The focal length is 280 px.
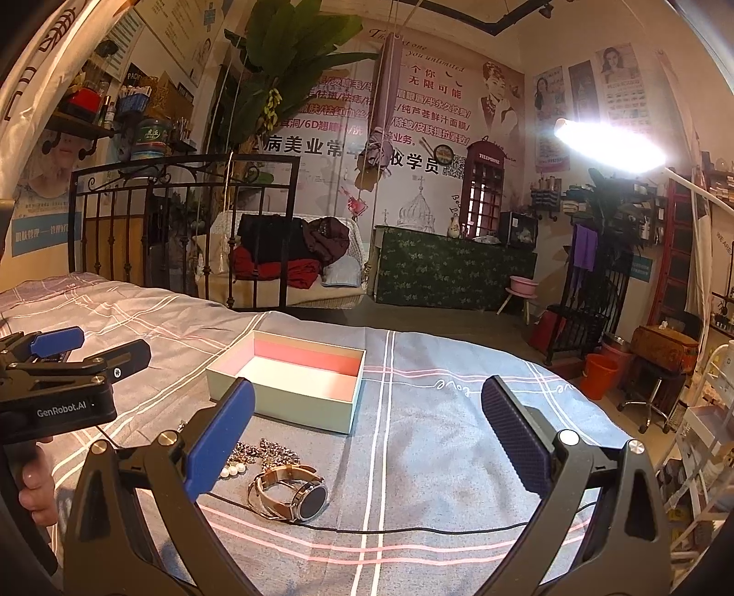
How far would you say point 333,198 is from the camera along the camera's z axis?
2.78m

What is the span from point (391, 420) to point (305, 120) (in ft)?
9.88

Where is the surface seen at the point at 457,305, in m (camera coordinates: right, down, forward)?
(0.954, 0.099, 2.840)

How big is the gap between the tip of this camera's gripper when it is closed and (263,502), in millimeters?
181

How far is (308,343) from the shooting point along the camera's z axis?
453 mm

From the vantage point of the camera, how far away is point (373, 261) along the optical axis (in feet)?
9.13

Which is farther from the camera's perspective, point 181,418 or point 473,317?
point 473,317

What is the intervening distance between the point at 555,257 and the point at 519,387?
9.644 ft

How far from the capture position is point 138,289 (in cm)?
66.2

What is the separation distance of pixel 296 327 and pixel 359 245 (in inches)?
59.25

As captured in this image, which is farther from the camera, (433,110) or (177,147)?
(433,110)

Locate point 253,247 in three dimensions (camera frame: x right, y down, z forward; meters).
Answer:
(-0.732, -0.315, 1.723)

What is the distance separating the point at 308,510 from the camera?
0.18 m

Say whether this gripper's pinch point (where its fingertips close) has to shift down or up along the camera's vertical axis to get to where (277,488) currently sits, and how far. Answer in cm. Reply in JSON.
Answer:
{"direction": "down", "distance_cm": 14.6}

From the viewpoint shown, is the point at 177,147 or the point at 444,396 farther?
the point at 177,147

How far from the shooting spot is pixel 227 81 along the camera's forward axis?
1.73 meters

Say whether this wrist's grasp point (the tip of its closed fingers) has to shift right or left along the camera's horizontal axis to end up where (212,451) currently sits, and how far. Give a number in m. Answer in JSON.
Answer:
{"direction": "left", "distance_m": 0.047}

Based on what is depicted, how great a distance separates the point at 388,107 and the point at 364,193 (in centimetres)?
97.3

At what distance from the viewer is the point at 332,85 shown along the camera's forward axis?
2.43 m

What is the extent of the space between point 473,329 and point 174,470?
2483mm

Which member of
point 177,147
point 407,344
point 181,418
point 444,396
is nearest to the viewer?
point 181,418

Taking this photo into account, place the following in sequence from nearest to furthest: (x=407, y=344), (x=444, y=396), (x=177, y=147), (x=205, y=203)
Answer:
(x=444, y=396)
(x=407, y=344)
(x=177, y=147)
(x=205, y=203)

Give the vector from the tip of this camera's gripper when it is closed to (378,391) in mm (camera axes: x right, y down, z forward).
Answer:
(18, 110, 289)

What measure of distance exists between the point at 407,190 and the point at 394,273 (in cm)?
98.1

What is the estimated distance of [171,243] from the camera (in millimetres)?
1598

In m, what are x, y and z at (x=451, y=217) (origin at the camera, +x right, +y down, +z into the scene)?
(0.987, -0.900, 3.071)

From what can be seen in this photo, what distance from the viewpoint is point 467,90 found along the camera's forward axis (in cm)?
270.5
